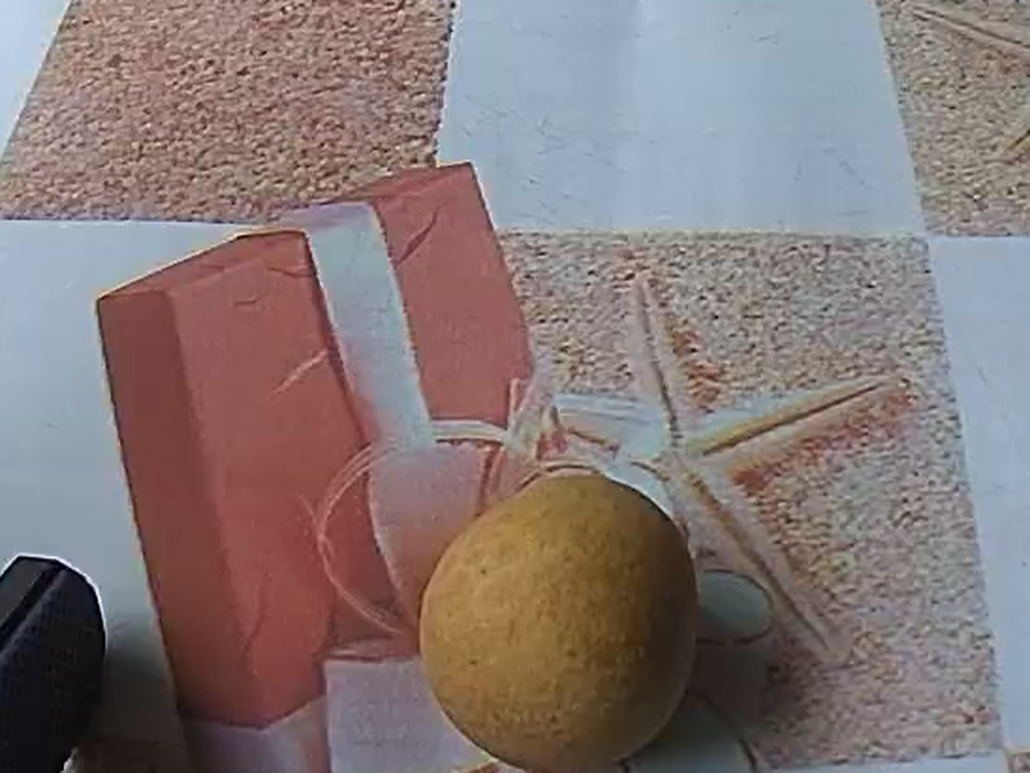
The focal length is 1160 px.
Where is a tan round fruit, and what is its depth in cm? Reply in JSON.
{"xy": [566, 606], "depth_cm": 9.3}
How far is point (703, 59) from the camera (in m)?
0.164
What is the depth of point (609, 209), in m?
0.148
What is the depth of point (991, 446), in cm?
12.6
